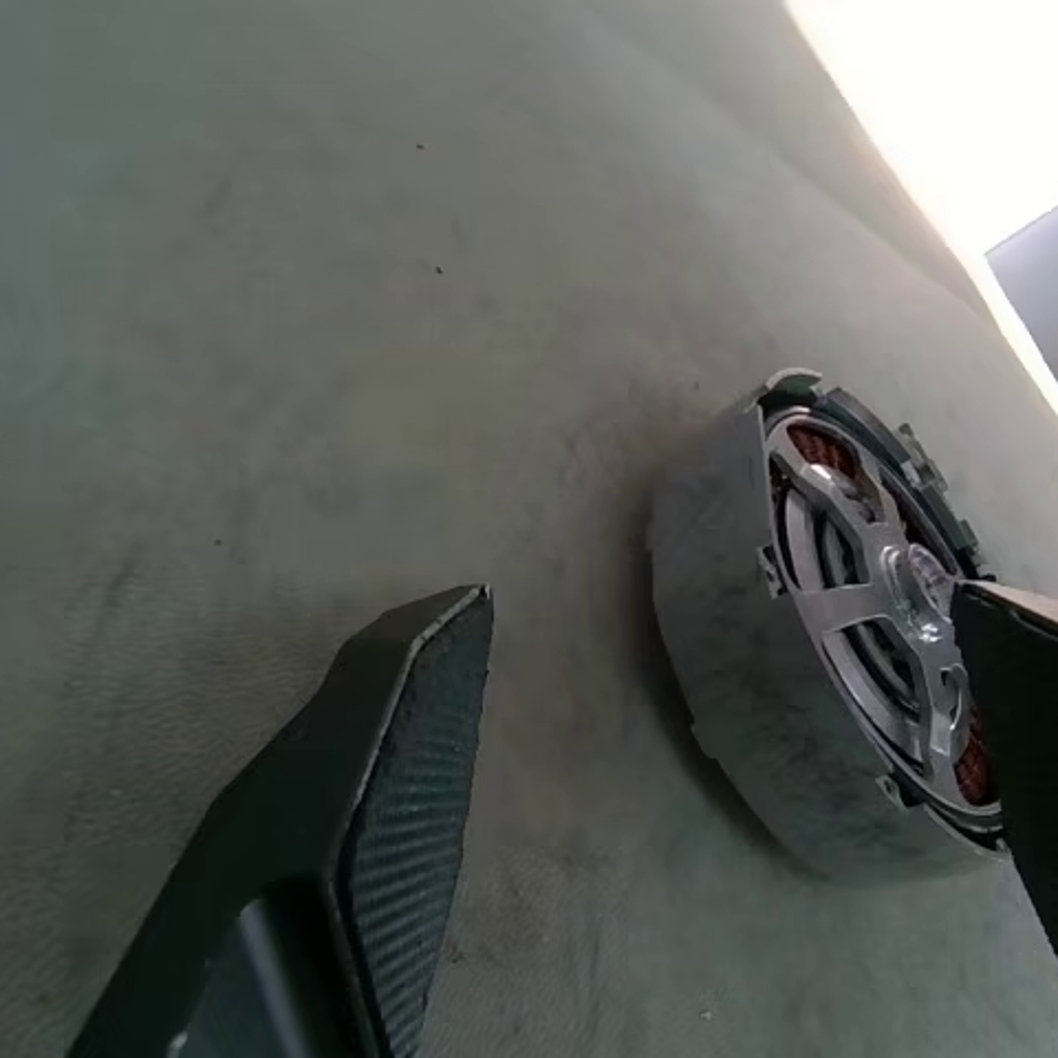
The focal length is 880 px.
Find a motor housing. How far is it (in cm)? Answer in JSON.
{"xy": [708, 644], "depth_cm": 13.5}
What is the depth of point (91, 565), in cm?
8.6
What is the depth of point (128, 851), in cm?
7.6
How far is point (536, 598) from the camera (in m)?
0.128
